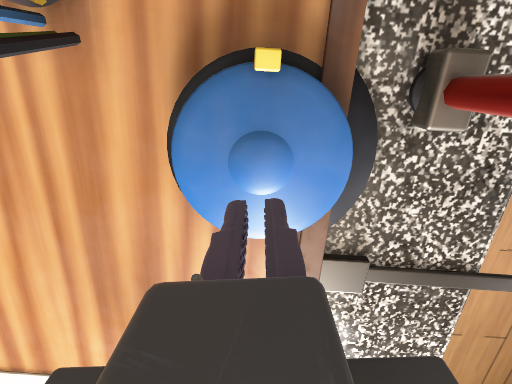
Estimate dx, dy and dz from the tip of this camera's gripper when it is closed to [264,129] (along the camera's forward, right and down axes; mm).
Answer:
(74, 7, -66)

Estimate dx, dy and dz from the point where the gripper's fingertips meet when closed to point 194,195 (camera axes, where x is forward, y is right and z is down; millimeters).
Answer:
(106, -60, -9)

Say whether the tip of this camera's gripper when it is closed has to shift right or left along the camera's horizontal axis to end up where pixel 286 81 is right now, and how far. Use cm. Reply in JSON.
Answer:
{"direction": "right", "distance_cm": 2.5}

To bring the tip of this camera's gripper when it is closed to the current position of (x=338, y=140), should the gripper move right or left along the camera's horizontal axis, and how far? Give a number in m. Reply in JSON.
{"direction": "right", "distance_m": 0.073}

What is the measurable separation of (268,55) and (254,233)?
0.165m

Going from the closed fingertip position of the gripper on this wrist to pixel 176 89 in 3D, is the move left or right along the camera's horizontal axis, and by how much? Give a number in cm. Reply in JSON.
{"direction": "left", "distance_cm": 7.6}

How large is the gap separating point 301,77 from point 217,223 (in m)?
0.158

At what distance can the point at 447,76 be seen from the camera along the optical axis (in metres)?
0.243

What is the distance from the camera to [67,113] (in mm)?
281

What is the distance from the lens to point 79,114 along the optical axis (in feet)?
0.922

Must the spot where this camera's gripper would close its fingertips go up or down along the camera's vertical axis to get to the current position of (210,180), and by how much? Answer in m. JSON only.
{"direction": "up", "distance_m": 0.023}

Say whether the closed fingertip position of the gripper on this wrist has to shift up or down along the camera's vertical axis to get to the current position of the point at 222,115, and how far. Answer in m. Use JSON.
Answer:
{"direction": "up", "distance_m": 0.078}

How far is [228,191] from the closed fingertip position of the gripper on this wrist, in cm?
10.2

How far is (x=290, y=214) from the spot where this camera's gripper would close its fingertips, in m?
0.113

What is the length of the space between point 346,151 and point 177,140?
0.154 metres

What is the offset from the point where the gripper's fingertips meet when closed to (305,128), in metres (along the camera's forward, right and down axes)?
(0.075, 0.043, -0.067)

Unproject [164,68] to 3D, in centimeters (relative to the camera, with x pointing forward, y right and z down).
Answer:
(26.3, -8.6, -11.5)

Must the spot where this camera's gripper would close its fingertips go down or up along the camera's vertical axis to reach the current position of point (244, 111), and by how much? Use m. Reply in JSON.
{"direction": "up", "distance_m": 0.081}

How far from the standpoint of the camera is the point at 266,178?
0.834 feet

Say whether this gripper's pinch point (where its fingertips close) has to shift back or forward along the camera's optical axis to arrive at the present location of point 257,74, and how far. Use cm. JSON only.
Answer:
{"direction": "forward", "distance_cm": 6.4}
